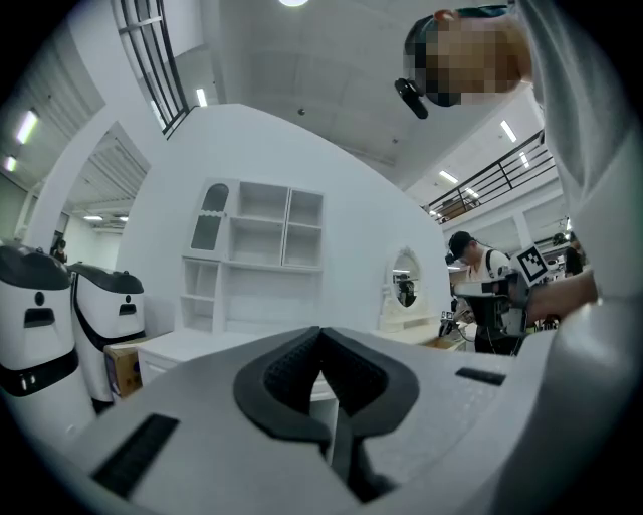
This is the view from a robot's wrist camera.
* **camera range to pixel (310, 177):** 1.459m
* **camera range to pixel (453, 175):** 3.225m
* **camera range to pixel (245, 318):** 1.077m
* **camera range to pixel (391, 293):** 1.397m
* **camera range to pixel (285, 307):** 1.189m
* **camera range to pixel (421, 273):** 1.603m
